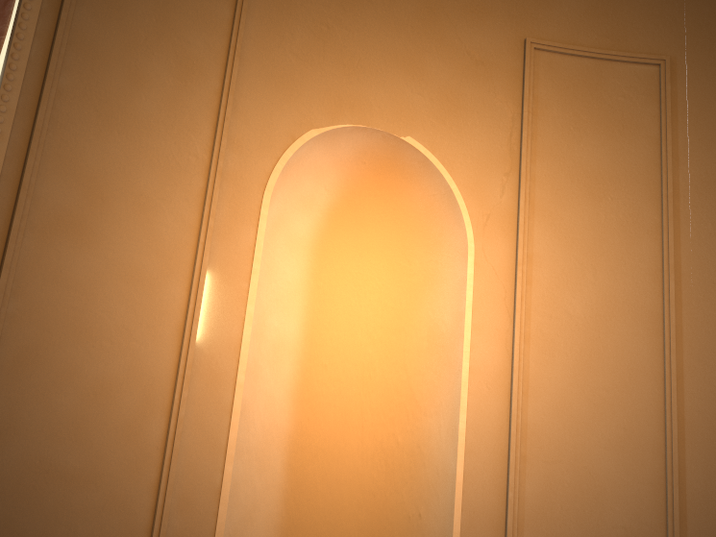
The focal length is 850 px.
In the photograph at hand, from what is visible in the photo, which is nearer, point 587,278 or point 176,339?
point 176,339

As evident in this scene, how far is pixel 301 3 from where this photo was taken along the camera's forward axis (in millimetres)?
3696

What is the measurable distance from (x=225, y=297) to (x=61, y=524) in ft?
3.17

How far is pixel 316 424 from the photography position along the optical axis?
371 centimetres

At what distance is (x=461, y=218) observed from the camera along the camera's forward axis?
372 cm

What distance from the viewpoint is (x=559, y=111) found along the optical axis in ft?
13.0

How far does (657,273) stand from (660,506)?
1008 millimetres

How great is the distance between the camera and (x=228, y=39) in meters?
3.46

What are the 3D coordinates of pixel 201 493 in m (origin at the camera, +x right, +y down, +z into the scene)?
(-0.55, 0.79, 2.97)

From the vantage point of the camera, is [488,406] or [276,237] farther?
[276,237]

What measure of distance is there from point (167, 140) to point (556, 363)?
1825mm

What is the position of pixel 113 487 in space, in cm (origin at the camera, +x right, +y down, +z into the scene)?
(-80, 72, 281)

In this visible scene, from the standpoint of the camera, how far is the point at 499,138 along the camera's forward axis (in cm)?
388

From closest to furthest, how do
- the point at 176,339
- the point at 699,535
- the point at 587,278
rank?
the point at 176,339 < the point at 699,535 < the point at 587,278

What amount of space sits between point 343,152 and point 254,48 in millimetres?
604

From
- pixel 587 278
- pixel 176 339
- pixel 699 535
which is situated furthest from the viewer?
pixel 587 278

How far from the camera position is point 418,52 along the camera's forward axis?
153 inches

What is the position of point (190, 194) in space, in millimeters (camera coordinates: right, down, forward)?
(-625, -276, 3211)

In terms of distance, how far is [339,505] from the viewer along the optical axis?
3630 millimetres

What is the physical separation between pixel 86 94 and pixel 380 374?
5.56 feet

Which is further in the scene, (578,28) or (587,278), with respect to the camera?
(578,28)

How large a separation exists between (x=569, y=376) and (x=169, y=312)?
168 cm

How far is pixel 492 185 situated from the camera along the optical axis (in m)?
3.79
